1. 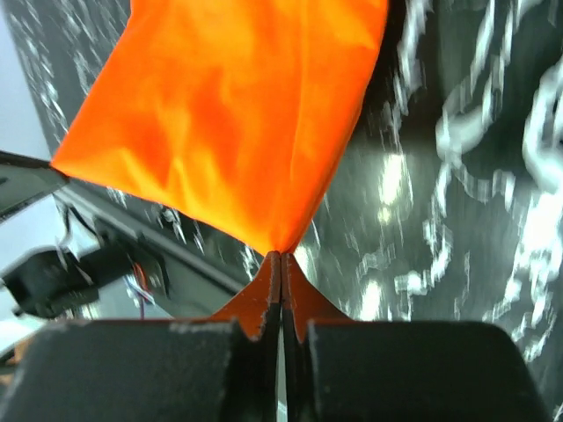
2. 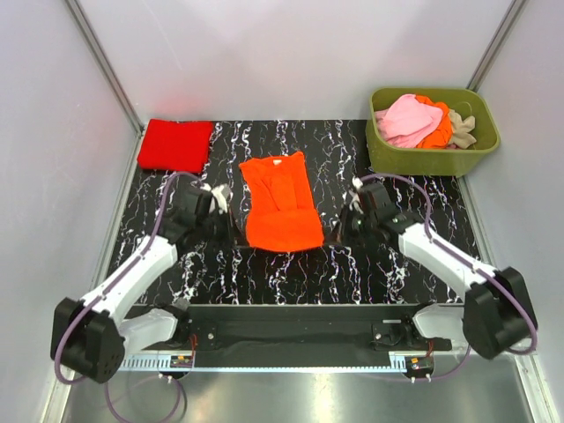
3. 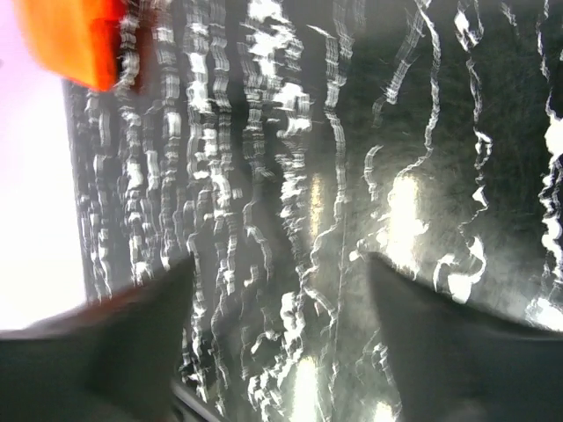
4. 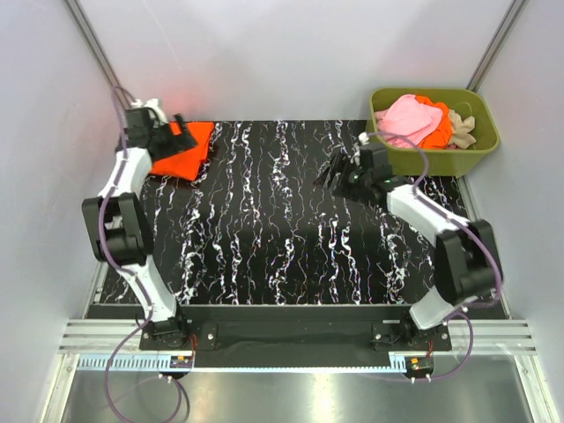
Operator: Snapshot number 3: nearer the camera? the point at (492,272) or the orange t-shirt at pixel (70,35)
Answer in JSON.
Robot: {"value": "point at (492,272)"}
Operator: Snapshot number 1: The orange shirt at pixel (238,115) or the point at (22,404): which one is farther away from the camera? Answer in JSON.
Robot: {"value": "orange shirt at pixel (238,115)"}
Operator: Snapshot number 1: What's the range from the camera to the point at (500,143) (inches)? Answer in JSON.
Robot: {"value_in": 6.6}
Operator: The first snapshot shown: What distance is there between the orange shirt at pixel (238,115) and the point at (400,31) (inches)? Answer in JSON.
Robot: {"value_in": 3.9}
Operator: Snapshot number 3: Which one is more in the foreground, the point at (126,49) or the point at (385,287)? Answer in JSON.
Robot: {"value": "point at (385,287)"}
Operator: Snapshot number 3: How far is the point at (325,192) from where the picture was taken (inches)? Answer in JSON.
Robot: {"value_in": 11.2}
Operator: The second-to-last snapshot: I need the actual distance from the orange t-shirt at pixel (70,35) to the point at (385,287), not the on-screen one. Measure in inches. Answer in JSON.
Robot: {"value_in": 20.6}
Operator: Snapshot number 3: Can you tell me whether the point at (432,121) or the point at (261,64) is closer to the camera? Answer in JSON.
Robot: {"value": "point at (432,121)"}
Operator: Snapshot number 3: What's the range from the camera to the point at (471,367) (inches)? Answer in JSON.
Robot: {"value_in": 2.6}
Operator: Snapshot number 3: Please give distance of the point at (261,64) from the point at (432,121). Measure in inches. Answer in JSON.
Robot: {"value_in": 6.4}
